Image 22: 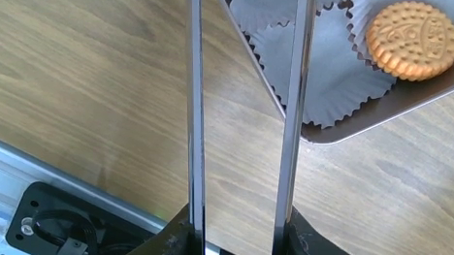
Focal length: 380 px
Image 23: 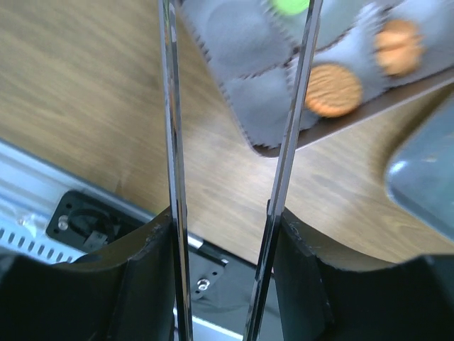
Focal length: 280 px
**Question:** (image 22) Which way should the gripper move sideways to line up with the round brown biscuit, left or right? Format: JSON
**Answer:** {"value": "right"}

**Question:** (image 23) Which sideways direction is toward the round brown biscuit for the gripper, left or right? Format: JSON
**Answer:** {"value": "right"}

